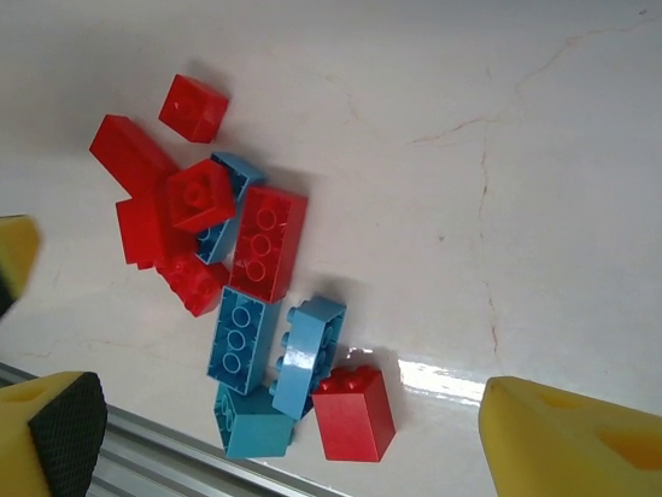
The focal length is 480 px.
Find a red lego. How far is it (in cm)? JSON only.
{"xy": [356, 426], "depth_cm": 25.1}
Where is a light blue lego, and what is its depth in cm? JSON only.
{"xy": [255, 431], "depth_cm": 28.5}
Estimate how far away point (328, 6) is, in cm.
26.7
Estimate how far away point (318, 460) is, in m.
0.30
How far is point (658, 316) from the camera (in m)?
0.21
